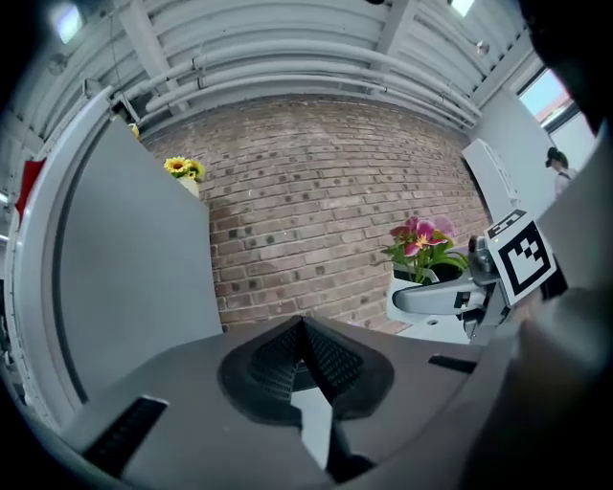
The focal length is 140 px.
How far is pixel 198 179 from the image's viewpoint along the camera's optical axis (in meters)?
0.499

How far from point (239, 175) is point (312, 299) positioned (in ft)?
2.305

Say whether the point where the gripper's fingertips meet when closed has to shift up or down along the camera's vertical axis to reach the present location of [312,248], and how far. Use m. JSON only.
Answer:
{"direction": "up", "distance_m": 0.037}

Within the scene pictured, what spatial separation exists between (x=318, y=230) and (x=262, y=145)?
597 millimetres

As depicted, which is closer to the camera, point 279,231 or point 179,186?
point 179,186

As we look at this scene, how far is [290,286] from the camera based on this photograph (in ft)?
1.930

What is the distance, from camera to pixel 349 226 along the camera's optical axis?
665 mm

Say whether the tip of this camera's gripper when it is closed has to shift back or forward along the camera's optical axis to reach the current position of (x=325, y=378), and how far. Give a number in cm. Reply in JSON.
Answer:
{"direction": "back", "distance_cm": 3.6}

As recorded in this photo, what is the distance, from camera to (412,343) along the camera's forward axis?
57 mm

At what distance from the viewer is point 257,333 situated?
0.254ft

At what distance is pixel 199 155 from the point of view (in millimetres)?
686

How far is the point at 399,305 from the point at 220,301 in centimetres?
64.7

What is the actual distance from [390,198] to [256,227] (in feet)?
2.382

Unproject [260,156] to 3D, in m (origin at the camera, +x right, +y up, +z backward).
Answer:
(-0.251, 0.488, -0.707)

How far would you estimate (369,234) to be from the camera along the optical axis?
666mm

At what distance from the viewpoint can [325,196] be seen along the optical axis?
0.685 meters

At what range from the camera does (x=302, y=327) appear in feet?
0.328

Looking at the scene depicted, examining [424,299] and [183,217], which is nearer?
[424,299]

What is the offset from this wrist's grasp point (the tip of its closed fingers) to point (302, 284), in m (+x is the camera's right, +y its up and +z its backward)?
(-0.022, -0.116, -0.484)

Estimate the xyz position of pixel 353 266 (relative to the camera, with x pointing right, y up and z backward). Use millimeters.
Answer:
(218, -100, -629)

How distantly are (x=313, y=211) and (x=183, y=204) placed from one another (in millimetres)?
519

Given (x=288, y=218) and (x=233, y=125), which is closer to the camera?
(x=288, y=218)

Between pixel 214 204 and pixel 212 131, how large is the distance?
61.3cm

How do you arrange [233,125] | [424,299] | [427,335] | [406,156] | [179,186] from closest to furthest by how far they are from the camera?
[424,299]
[179,186]
[427,335]
[233,125]
[406,156]

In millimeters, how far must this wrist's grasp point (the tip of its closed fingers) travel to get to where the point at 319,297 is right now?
511

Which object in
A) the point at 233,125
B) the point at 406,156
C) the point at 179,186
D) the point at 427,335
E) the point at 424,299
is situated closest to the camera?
the point at 424,299

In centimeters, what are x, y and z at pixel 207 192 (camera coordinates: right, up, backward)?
(-50.8, 26.8, -64.1)
